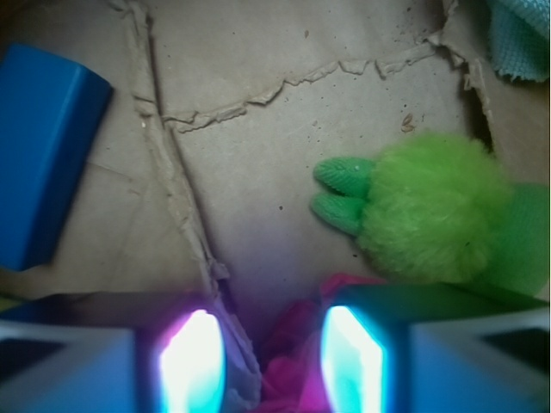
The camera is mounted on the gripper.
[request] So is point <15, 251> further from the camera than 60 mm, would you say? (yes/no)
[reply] Yes.
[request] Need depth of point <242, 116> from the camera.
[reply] Roughly 99 mm from the viewpoint.
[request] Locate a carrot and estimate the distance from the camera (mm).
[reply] I don't see the carrot anywhere in the frame.
